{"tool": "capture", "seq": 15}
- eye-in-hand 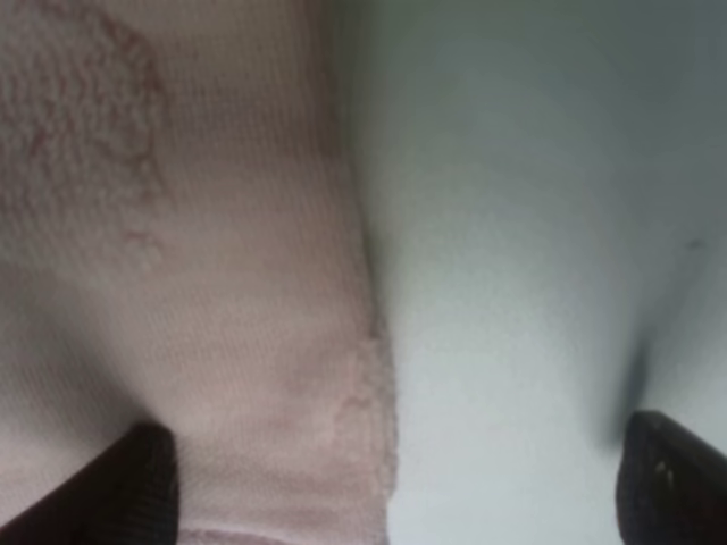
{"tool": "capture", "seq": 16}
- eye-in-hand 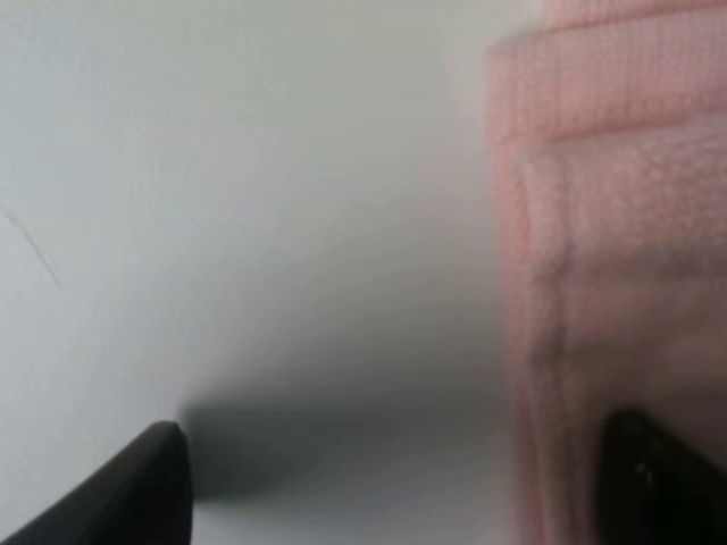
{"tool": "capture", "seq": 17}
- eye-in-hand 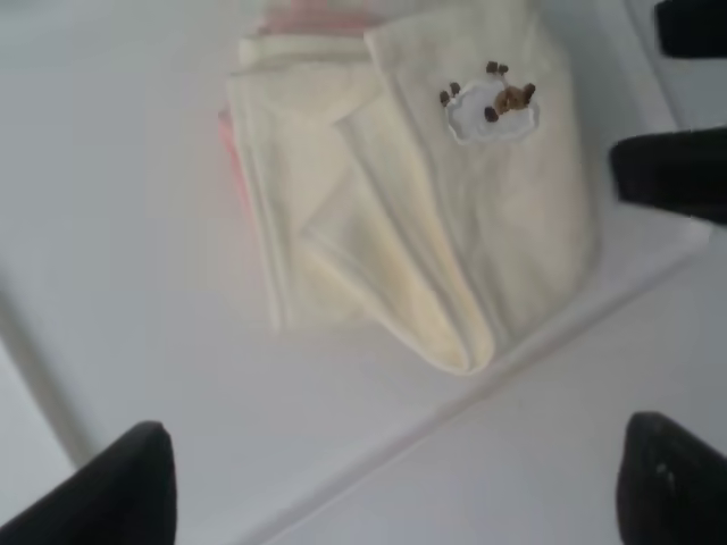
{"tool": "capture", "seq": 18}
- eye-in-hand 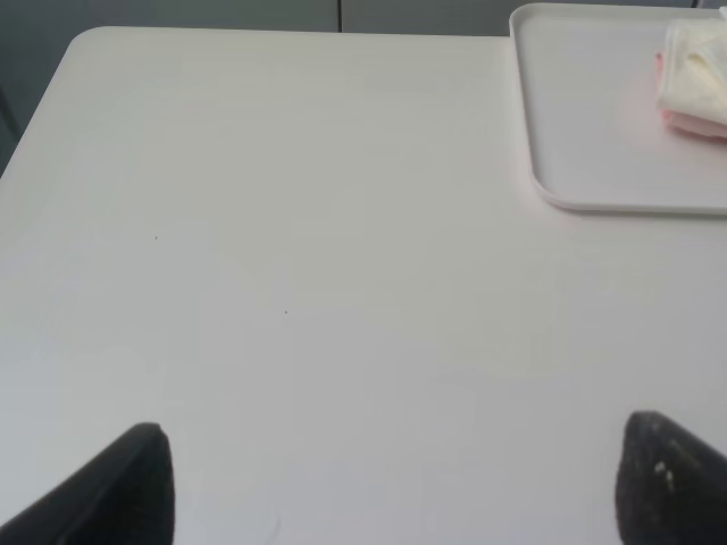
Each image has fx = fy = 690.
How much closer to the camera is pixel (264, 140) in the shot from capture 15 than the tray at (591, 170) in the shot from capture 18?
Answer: 44.4 centimetres
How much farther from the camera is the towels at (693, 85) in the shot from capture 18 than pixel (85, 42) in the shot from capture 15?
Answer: 44.4 centimetres
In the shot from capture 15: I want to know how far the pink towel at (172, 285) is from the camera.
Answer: approximately 10.5 centimetres
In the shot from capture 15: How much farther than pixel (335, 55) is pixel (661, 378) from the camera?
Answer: approximately 2.8 centimetres
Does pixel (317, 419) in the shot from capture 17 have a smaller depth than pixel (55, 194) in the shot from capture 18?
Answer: yes
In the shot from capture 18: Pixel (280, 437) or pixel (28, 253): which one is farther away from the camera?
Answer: pixel (28, 253)
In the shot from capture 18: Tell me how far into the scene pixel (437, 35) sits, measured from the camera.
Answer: approximately 65.6 centimetres
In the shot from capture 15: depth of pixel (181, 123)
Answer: approximately 9.2 centimetres
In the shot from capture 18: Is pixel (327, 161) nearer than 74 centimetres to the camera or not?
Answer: yes
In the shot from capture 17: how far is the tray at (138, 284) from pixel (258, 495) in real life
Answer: approximately 11.2 centimetres
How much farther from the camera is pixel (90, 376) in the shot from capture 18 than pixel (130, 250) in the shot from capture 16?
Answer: 29.5 centimetres
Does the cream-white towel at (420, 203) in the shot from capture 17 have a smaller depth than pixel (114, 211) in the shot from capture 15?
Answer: no
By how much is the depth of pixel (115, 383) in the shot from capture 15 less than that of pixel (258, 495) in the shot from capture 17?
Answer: 20.9 centimetres
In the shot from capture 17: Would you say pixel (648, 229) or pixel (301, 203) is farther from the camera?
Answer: pixel (648, 229)
